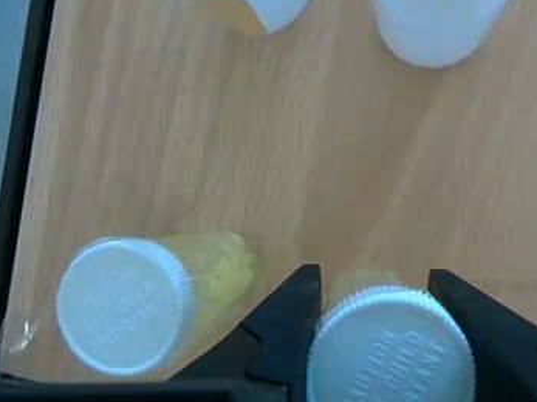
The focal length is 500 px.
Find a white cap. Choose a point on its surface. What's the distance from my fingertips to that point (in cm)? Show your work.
Where the fingertips would meet: pixel (382, 292), depth: about 11.0 cm
White cap: pixel (126, 288), depth: about 9.6 cm
Ahead = object depth - fingertip depth = 9.6 - 11.0 = -1.4 cm
Right of the fingertips: about -5.0 cm
Down from the fingertips: about -0.3 cm
Total distance = sqrt(ahead^2 + right^2 + down^2) = sqrt((-1.4)^2 + (-5.0)^2 + (-0.3)^2) = 5.2 cm
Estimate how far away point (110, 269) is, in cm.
9.6
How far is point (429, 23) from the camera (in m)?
0.11
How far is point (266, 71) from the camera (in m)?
0.15
